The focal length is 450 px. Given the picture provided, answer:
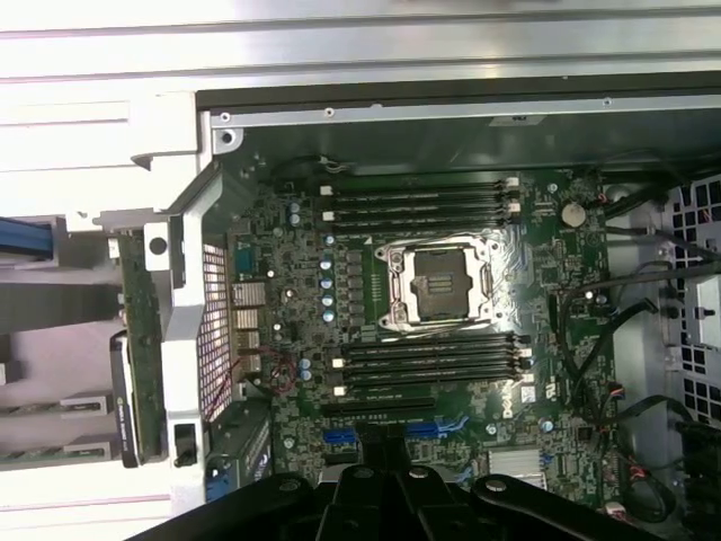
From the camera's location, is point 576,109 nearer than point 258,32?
Yes

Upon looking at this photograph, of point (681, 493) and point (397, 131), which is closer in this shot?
point (397, 131)

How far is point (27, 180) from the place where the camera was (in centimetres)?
37.6

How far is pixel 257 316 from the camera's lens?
331 mm

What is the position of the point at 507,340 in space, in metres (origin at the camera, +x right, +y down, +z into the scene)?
(0.121, 0.053, 0.361)

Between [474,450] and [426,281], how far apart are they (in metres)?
0.144

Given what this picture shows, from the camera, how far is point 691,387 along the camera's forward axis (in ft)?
1.166

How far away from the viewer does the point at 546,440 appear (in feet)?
1.187

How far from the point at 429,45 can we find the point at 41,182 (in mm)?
357

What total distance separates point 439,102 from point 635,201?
26.0 centimetres

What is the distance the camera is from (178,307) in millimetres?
222

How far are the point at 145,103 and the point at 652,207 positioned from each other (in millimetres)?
401

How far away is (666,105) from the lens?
21.9 centimetres

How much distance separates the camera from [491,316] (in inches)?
14.22

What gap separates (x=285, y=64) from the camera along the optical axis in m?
0.384

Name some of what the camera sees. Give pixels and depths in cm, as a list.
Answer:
- processor socket [438,283]: 36.0 cm
- motherboard [541,283]: 36.5 cm

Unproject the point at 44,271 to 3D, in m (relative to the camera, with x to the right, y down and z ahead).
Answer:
(-0.259, -0.004, 0.360)
